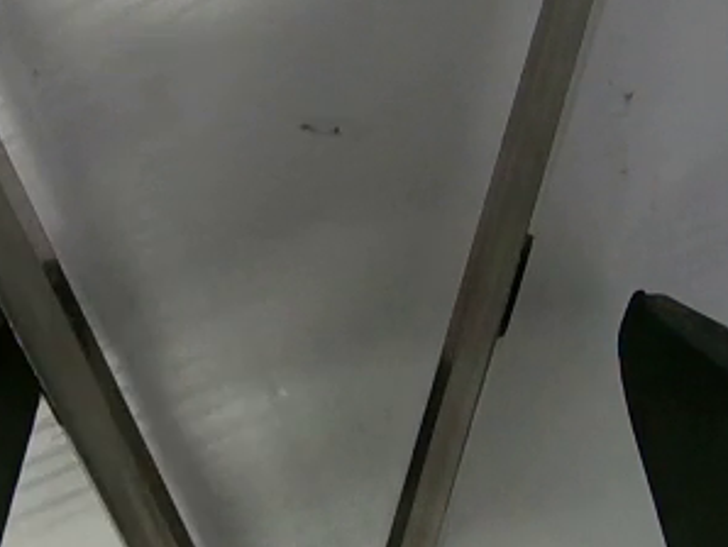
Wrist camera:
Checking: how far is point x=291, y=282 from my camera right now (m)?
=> 0.154 meters from the camera.
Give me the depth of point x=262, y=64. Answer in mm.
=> Looks like 141 millimeters.
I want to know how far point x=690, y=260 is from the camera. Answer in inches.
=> About 6.3 inches from the camera.
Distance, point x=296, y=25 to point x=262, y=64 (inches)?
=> About 0.3 inches apart.
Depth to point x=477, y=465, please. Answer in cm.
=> I'd estimate 17.1 centimeters.
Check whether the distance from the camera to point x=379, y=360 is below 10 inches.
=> Yes
